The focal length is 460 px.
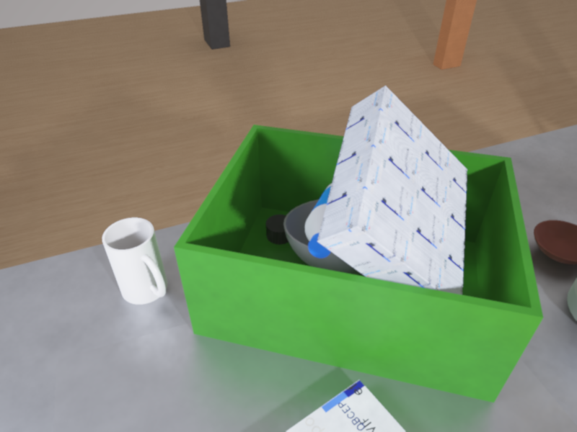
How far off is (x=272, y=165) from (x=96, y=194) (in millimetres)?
1639

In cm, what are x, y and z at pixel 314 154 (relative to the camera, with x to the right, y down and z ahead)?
(4.3, -10.1, 74.6)

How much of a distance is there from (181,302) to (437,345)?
14.53 inches

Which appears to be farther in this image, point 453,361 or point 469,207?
point 469,207

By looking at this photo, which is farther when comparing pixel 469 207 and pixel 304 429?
pixel 469 207

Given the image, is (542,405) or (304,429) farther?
(542,405)

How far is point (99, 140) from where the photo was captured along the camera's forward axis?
2.541 meters

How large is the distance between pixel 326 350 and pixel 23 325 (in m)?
0.435

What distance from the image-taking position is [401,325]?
1.686ft

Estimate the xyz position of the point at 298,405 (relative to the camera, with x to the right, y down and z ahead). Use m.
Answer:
(0.012, 0.234, 0.559)

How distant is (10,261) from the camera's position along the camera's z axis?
1.823 meters

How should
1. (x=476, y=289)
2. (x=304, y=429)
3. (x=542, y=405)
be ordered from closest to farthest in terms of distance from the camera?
(x=304, y=429) < (x=542, y=405) < (x=476, y=289)

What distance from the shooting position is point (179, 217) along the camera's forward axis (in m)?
2.031

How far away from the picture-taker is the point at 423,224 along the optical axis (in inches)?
19.91

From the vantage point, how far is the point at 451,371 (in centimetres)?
54.5

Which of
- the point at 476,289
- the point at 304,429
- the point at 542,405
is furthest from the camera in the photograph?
the point at 476,289

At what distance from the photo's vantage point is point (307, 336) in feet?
1.884

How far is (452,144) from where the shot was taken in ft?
8.186

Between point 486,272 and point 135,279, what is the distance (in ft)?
1.663

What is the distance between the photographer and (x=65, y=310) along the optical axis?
67.2 centimetres

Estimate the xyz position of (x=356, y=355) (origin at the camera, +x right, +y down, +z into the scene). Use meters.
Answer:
(0.086, 0.176, 0.573)

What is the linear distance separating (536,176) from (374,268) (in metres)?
0.625

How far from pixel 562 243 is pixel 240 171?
21.88 inches
